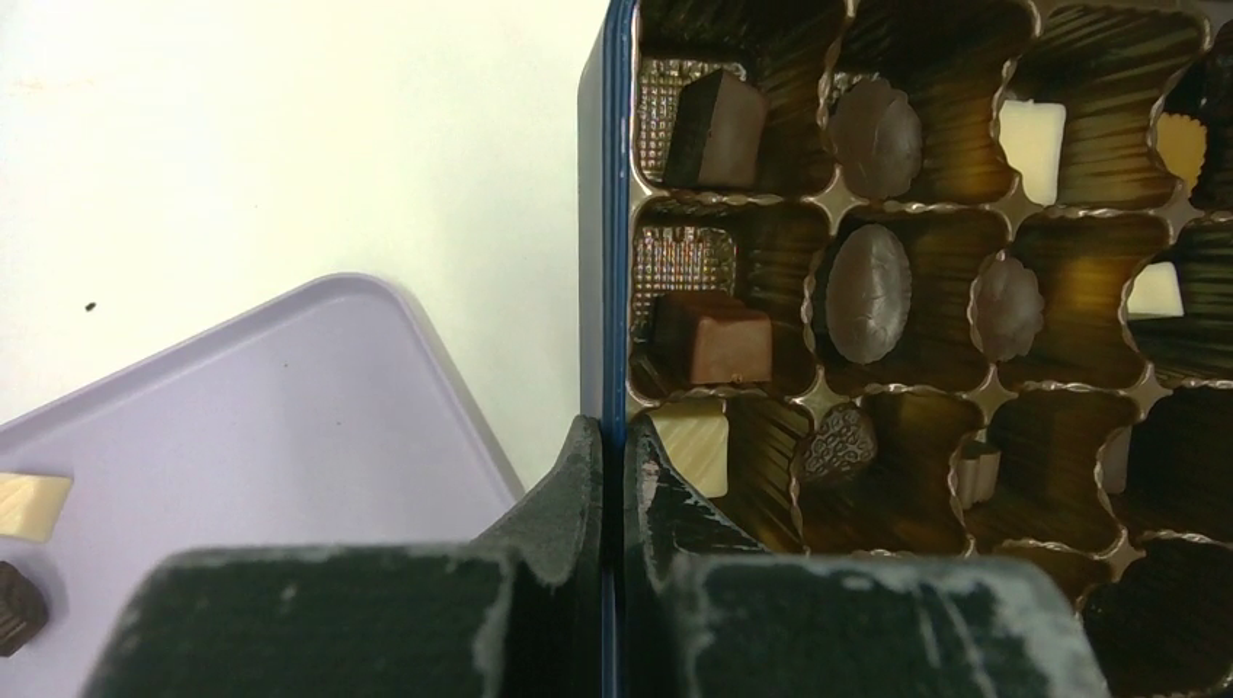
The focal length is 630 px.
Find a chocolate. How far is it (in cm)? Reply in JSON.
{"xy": [721, 109], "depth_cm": 14.2}
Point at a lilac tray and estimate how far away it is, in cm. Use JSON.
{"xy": [284, 435], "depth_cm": 28.1}
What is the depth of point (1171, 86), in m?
0.15
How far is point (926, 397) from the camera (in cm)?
16.4
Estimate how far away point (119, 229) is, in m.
0.32
